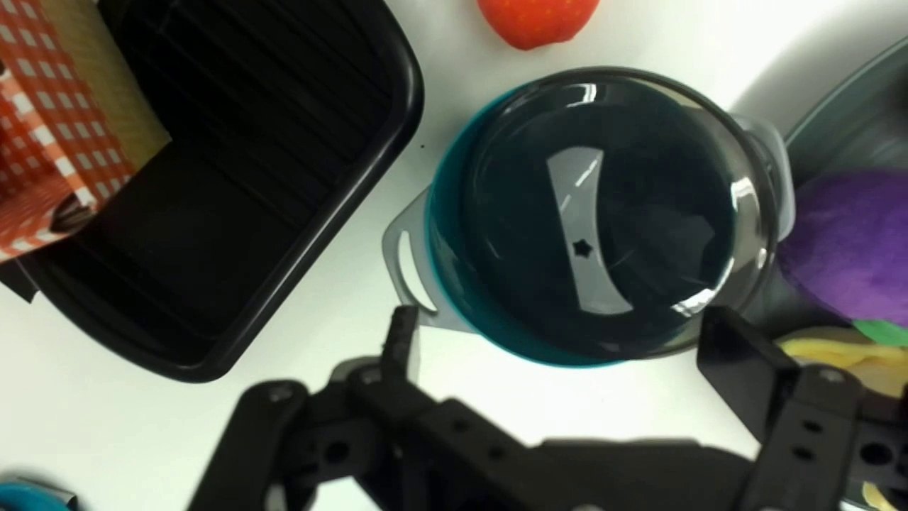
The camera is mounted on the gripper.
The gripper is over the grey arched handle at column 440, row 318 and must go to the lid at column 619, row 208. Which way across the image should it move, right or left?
right

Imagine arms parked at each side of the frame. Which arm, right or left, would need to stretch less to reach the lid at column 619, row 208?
right

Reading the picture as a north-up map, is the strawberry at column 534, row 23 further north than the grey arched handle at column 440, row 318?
yes

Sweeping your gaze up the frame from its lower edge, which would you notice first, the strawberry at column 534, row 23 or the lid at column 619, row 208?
the lid

